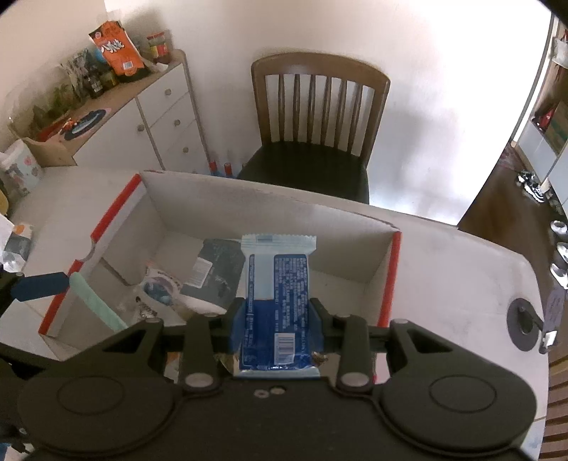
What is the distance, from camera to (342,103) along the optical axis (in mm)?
754

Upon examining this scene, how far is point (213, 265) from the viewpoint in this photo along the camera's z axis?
21.9cm

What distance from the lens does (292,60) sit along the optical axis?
2.175 feet

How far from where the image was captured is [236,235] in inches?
10.96

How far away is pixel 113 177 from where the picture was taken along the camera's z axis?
382mm

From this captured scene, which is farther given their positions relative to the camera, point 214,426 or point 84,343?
point 84,343

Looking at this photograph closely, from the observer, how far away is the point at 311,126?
0.851 metres

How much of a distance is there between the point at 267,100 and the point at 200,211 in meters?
0.722

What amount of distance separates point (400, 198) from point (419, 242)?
0.845 metres

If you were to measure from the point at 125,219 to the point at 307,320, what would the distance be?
223mm

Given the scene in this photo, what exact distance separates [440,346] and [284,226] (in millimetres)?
186

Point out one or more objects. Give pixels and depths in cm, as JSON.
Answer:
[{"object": "red-edged cardboard box", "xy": [391, 270], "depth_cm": 17.8}, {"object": "wooden chair", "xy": [320, 117], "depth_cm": 82.6}, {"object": "white table", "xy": [458, 270], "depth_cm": 29.0}, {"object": "blue-and-white snack packet", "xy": [277, 284], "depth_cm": 13.2}]

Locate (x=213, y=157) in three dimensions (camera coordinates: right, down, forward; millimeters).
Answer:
(-342, -415, 1121)

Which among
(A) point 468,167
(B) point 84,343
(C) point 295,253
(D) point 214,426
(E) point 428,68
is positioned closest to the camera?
(D) point 214,426

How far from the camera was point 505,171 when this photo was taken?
5.160 ft

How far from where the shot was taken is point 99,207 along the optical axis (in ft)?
1.101

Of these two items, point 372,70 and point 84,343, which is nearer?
point 84,343

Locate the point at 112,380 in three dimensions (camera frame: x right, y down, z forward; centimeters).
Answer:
(-4.4, 3.3, 4.8)
